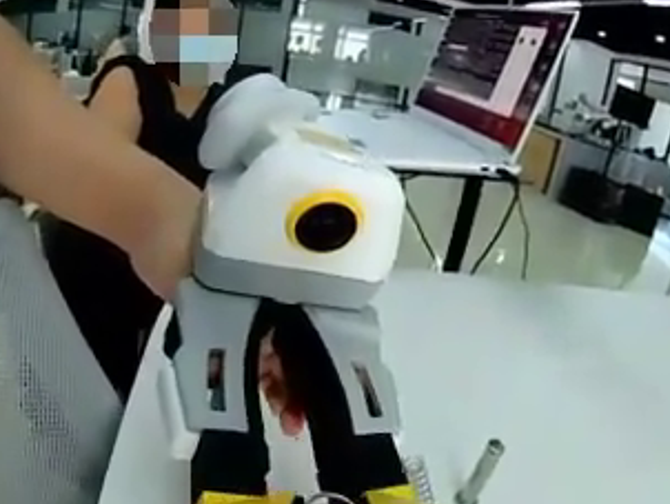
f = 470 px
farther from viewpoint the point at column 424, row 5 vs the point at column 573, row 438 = the point at column 424, row 5
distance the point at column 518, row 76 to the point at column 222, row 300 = 63cm
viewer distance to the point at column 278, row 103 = 18cm
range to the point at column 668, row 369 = 51cm
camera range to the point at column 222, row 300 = 18cm
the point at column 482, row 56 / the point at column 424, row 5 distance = 524cm
